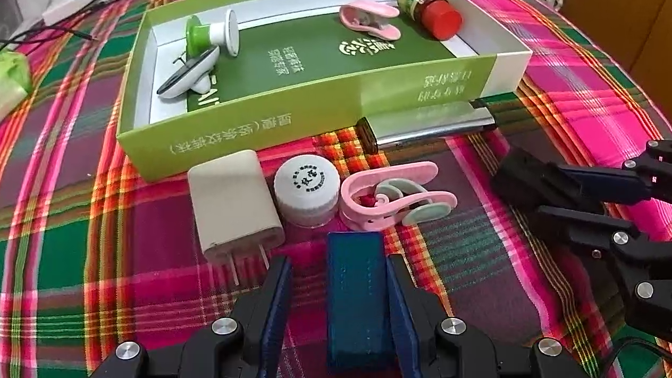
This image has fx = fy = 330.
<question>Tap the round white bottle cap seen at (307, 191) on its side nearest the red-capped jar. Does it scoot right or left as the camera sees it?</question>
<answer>Left.</answer>
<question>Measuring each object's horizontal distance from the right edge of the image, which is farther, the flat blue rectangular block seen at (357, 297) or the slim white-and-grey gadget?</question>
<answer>The slim white-and-grey gadget.</answer>
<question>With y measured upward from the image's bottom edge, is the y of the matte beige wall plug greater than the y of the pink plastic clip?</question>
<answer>No.</answer>
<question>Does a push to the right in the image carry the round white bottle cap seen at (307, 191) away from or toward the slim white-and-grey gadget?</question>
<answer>Away from.</answer>
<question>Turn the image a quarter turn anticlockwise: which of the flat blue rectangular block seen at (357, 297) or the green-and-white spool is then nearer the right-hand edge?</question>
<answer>The flat blue rectangular block.</answer>
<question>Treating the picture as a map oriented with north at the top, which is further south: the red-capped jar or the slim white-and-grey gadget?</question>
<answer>The slim white-and-grey gadget.</answer>
